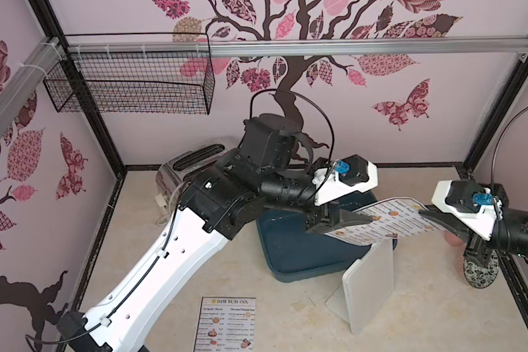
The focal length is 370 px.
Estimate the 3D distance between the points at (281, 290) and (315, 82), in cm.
58.7
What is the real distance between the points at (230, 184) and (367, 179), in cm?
17.3
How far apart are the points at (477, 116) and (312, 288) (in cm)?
75.4
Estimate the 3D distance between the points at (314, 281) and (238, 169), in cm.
56.2
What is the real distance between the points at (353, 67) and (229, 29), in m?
0.348
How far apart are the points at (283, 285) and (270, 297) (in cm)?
4.8
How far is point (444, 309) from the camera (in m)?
0.918
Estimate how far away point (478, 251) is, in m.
0.456
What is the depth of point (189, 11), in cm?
88.8
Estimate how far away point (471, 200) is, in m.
0.414
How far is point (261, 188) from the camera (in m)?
0.498
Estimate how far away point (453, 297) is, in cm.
94.1
